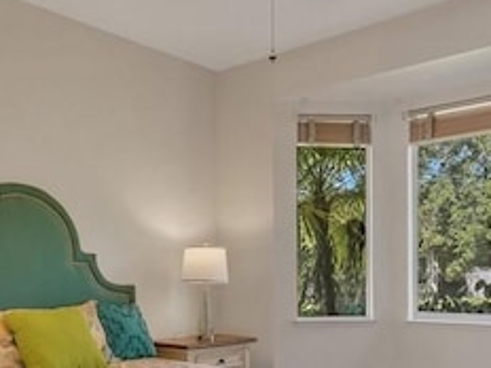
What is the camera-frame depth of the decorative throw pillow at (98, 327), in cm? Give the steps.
Edge pixels: (85, 302), (114, 360)
True span parallel to the image plane ≈ 37.8 cm
Span in the image = √((114 − 85)² + (360 − 302)²) = 65 px
Focal length ≈ 620 px
Depth = focal length × true span ÷ span in the image = 620 × 37.8 ÷ 65 = 360.6 cm
